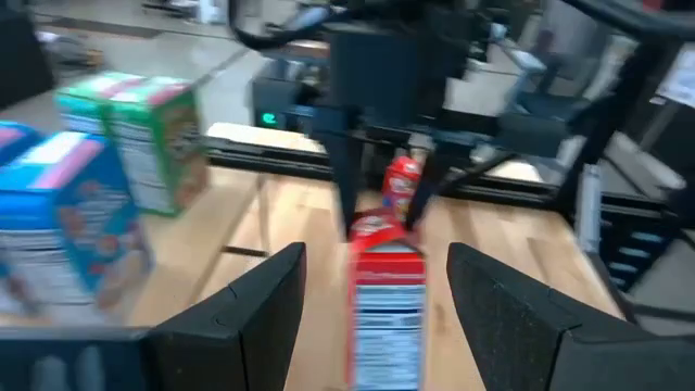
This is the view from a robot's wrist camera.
Work out how far the red box near [387, 293] is from the camera's viewpoint.
Around 0.187 meters.
Work out how far point [345, 260] is from the camera's viewpoint.
Around 0.541 meters.
Work out how far point [207, 52] is from the camera's viewpoint.
Around 4.103 meters.
Work out how far point [560, 53] is from the camera's viewpoint.
Around 2.254 meters.
